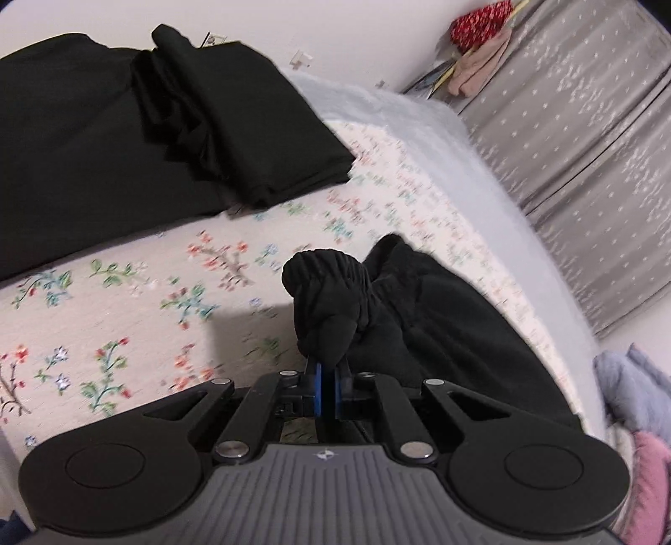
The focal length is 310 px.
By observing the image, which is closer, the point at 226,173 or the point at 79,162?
the point at 79,162

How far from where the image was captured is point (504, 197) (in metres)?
1.054

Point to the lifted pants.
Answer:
(327, 302)

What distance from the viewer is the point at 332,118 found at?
0.479 m

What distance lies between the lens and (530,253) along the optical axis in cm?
87.4

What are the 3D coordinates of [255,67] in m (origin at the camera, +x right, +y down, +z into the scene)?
(-0.100, -0.316, 0.362)

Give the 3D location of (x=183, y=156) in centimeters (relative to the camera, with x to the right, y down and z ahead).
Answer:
(-12.8, -11.8, 24.4)

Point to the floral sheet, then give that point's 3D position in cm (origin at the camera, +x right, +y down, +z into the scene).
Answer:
[125,293], at (-13.3, 0.4, 17.9)

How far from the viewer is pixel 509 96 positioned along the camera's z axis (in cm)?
162.1

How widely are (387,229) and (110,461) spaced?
0.392m

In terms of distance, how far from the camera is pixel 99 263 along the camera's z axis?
0.572ft

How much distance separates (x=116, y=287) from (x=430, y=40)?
2.307 m

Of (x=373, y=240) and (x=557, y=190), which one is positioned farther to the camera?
(x=557, y=190)

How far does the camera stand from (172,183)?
225 mm

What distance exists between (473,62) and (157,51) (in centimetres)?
221.8

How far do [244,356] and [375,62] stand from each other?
6.360 feet

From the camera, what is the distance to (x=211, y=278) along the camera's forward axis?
22.7 cm

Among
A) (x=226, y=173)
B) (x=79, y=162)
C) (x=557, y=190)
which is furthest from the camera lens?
(x=557, y=190)

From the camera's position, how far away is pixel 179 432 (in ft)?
0.206
